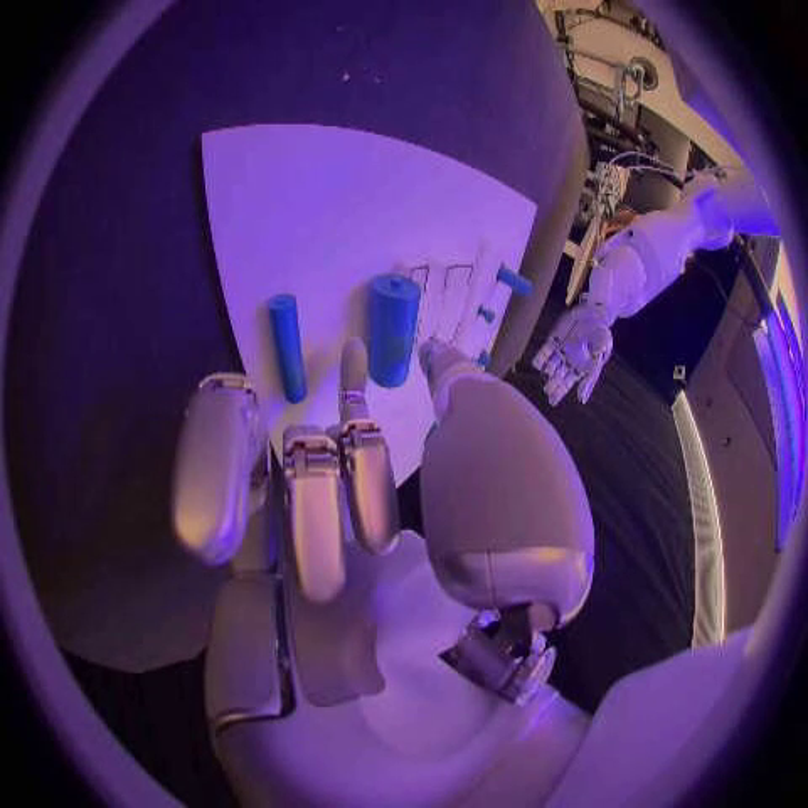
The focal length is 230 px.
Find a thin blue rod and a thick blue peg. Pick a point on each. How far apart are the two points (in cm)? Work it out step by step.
Thin blue rod: at (288, 349), depth ≈ 10.3 cm
Thick blue peg: at (394, 329), depth ≈ 13.4 cm
Gap in the image plane ≈ 5.4 cm
Depth gap = 13.4 - 10.3 = 3.1 cm
Distance = √(gap in the image plane² + depth gap²) = √(5.4² + 3.1²) = 6.2 cm
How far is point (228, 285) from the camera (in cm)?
7.9
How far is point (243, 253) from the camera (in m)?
0.078
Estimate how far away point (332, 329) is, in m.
0.134
